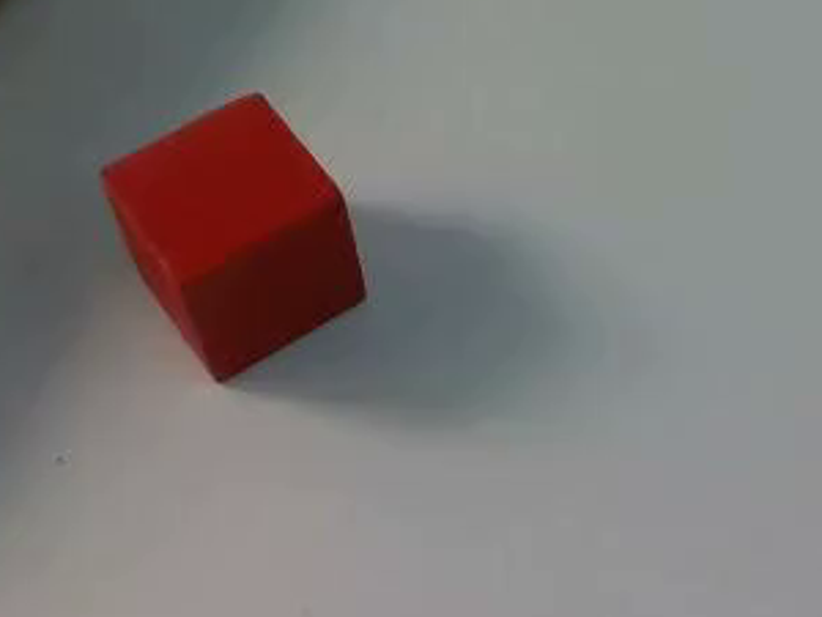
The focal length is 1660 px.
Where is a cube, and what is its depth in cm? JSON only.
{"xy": [228, 234], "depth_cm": 43.8}
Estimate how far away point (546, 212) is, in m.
0.503
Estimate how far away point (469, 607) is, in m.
0.421
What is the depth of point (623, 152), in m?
0.517
